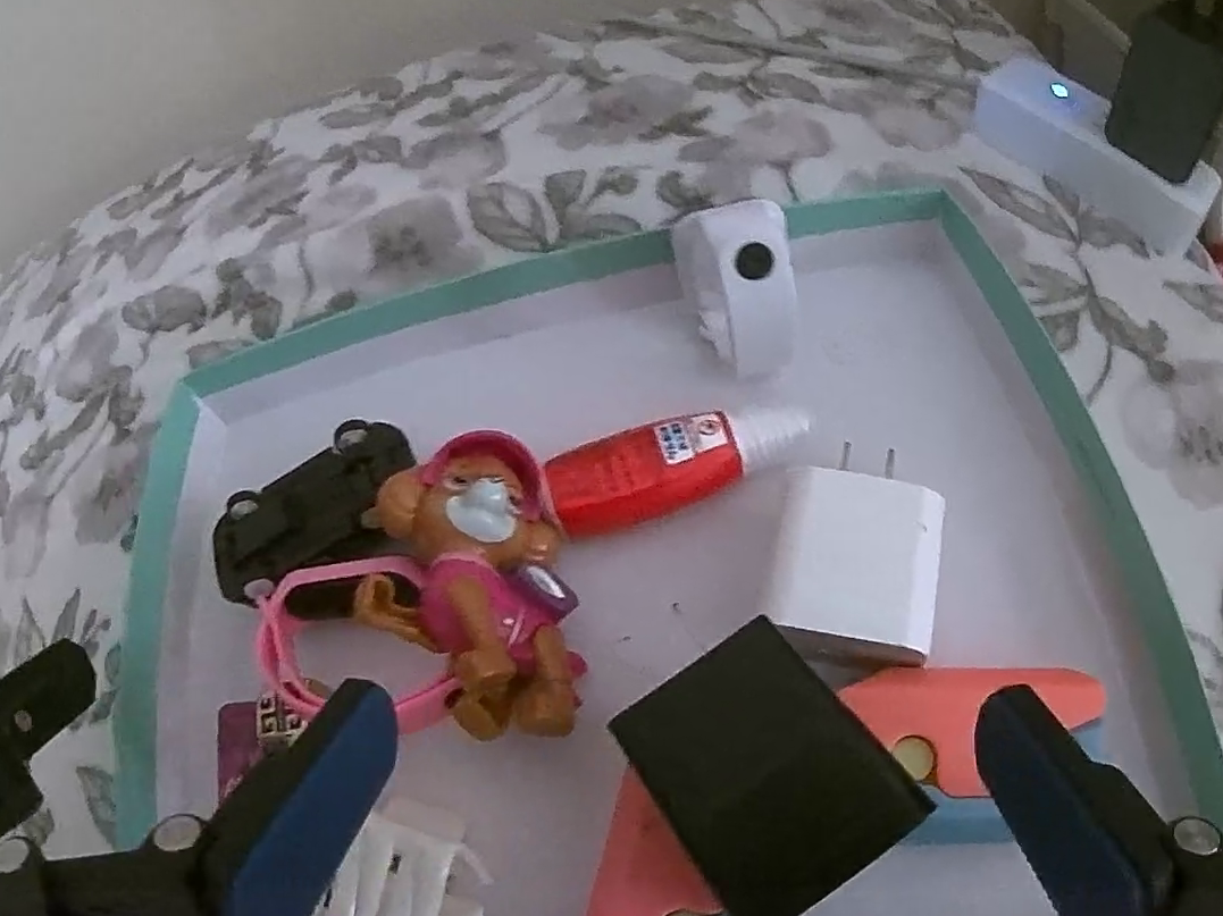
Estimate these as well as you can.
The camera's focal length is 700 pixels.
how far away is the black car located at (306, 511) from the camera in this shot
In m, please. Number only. 0.180
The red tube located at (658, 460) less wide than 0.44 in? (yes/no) no
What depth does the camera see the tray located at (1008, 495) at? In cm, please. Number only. 18.6
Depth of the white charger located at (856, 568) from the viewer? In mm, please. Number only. 154
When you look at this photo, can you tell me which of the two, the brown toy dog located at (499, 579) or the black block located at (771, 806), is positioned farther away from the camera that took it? brown toy dog
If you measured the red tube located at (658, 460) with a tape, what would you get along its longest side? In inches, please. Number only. 2.9
